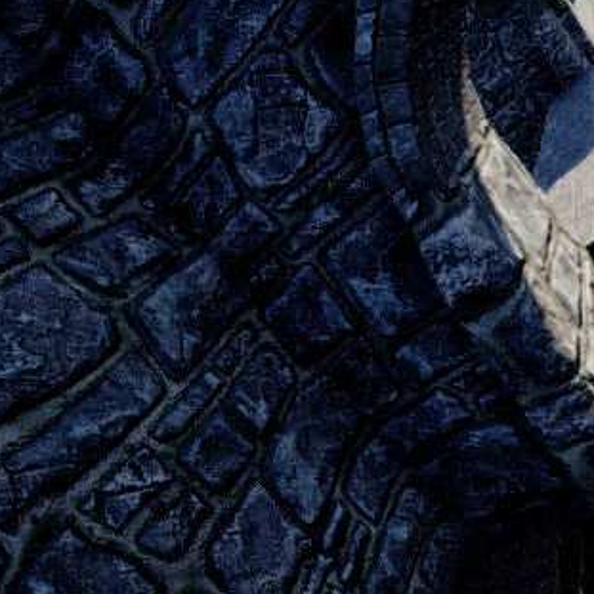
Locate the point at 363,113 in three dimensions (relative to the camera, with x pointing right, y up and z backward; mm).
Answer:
(382, 1001, -3774)

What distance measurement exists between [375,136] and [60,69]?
2.16 meters

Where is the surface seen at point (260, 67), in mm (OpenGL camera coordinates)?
(-218, 1311, -3985)

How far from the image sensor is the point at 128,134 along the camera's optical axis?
14.5 ft

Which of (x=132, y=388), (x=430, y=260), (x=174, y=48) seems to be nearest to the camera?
(x=132, y=388)

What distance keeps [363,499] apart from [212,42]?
3114 mm

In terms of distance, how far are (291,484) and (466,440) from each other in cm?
152

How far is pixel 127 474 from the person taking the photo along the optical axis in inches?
123

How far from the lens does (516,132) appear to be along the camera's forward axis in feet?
48.9

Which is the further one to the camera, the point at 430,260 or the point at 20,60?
the point at 20,60

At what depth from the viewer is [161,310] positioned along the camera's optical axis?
13.1ft

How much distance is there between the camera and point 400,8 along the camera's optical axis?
3498 mm

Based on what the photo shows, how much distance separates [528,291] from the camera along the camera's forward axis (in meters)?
3.92

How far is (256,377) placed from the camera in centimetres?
423

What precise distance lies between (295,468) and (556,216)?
10.7 ft

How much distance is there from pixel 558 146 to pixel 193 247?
7.37 m

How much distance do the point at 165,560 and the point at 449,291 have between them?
2.31m

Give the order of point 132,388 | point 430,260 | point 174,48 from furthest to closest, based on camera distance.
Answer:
1. point 174,48
2. point 430,260
3. point 132,388

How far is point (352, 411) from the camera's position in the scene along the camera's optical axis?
460cm

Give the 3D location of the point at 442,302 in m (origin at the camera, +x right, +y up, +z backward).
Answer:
(0.97, -0.07, -4.18)

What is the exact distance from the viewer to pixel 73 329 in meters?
3.45

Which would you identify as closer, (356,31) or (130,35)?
(356,31)

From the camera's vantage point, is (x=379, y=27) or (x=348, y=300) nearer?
(x=379, y=27)
